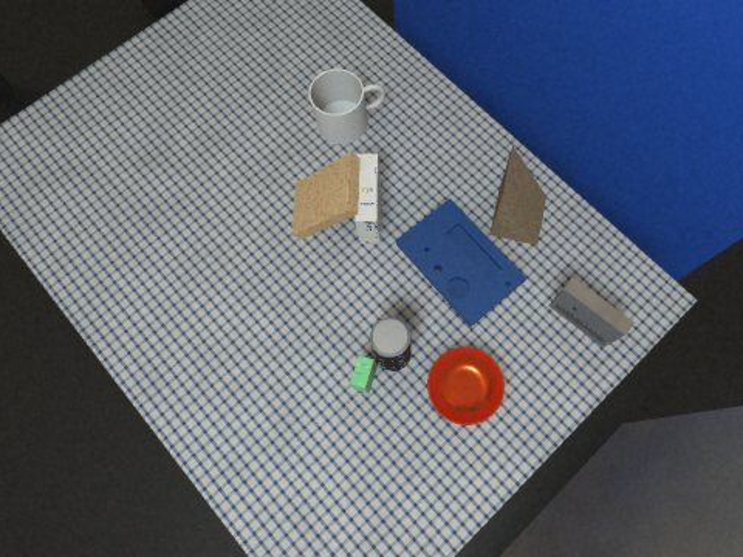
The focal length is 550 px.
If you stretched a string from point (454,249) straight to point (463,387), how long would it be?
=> 21.3 centimeters
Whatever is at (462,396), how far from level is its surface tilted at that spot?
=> 0°
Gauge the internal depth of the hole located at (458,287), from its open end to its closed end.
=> 0.9 centimeters
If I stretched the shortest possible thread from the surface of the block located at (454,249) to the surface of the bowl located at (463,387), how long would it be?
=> 3.7 centimeters
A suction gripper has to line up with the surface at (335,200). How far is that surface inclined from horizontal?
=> 44°
